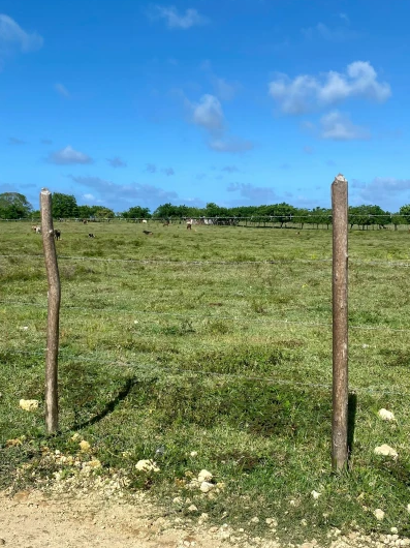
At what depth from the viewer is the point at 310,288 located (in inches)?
699

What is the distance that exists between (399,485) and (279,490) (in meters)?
1.11

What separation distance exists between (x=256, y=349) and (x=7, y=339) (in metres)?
4.76

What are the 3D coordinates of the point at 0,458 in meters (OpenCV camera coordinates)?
(-2.07, 1.86, 5.56)

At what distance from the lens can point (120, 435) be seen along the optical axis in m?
6.13

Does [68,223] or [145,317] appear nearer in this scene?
[145,317]

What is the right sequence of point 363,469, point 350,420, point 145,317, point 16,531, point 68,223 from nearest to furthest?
1. point 16,531
2. point 363,469
3. point 350,420
4. point 145,317
5. point 68,223

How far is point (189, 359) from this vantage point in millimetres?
9354

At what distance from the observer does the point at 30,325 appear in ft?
39.0

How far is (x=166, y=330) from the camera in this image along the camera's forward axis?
1161 cm

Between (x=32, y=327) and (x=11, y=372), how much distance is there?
3447 mm

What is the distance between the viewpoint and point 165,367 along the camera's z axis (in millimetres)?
8775

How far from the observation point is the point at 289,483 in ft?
16.7

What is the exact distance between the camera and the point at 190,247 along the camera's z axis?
1385 inches

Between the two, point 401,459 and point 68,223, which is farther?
point 68,223

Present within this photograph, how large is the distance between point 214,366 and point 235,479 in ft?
12.3

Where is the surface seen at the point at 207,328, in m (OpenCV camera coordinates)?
(0.04, 1.17, 11.82)

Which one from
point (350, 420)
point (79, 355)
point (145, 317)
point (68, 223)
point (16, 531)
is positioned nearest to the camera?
point (16, 531)

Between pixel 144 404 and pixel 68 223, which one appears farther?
pixel 68 223

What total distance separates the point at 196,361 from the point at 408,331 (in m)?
4.38

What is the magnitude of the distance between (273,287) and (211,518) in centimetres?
1345

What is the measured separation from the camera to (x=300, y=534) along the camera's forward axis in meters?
4.44

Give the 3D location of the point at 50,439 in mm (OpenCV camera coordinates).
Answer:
(-1682, 1798, 5966)
